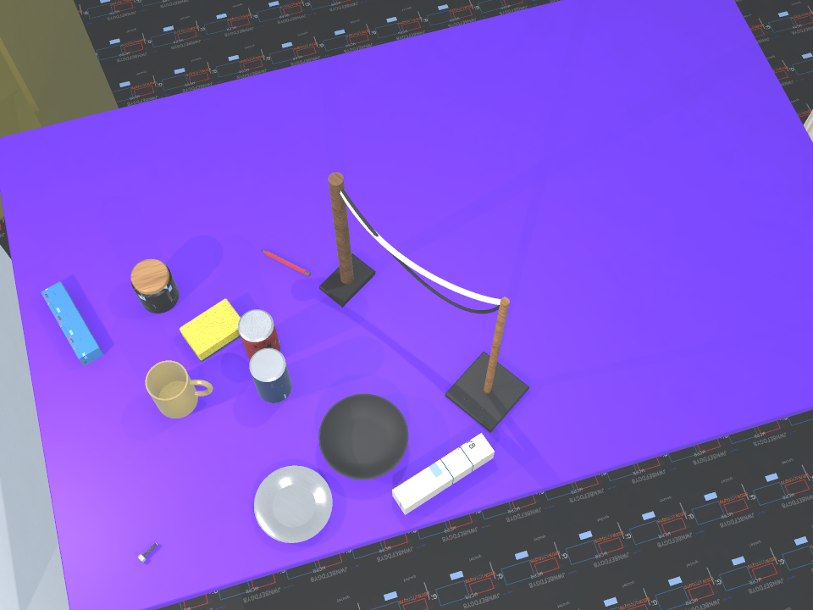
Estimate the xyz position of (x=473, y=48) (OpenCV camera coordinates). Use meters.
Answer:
(0.150, -0.570, 2.357)

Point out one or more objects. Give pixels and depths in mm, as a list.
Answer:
- sponge [212, 329]: 2029 mm
- mug [171, 385]: 2018 mm

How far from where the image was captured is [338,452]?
195.6 cm

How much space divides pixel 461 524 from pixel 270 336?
1.00 m

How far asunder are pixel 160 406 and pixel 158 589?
12.77 inches

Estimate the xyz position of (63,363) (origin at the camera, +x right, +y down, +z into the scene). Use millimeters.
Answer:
(-661, 112, 2042)

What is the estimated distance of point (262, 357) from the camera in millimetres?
1915

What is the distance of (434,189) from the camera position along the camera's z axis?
2205 mm

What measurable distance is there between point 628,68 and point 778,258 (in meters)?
0.54

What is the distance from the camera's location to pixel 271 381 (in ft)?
6.24

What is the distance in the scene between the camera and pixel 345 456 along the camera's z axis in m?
1.96

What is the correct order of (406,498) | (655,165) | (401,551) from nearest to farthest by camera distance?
(406,498) < (655,165) < (401,551)

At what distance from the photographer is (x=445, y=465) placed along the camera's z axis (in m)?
1.91

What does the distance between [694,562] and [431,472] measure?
42.77 inches

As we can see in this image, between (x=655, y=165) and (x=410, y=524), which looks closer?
(x=410, y=524)

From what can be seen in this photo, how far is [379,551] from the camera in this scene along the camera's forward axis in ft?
8.82

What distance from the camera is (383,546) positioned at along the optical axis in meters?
2.69

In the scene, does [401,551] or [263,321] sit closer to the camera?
[263,321]
